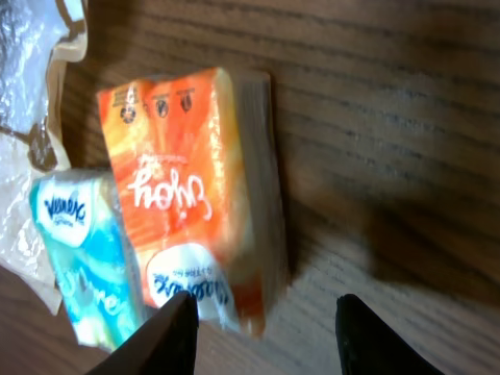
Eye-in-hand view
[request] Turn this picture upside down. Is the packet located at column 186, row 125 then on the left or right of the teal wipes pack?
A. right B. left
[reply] B. left
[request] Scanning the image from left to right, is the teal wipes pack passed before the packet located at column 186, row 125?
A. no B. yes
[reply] B. yes
